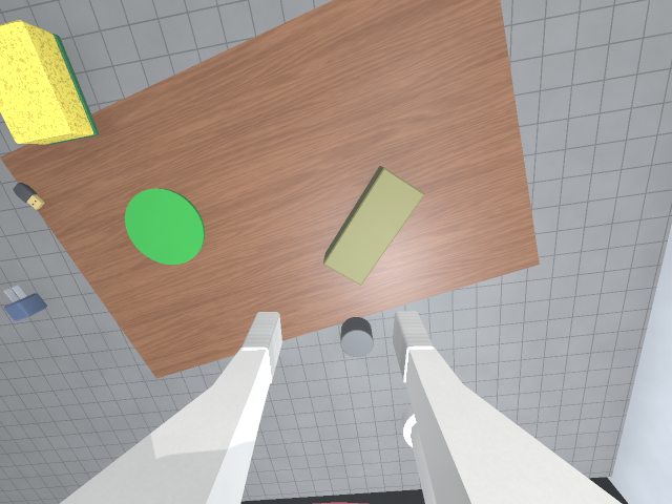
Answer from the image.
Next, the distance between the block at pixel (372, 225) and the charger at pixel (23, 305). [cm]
43.4
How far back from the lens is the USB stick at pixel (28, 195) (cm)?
31.9
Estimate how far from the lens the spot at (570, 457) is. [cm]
43.7
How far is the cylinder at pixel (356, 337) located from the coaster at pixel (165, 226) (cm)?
25.8
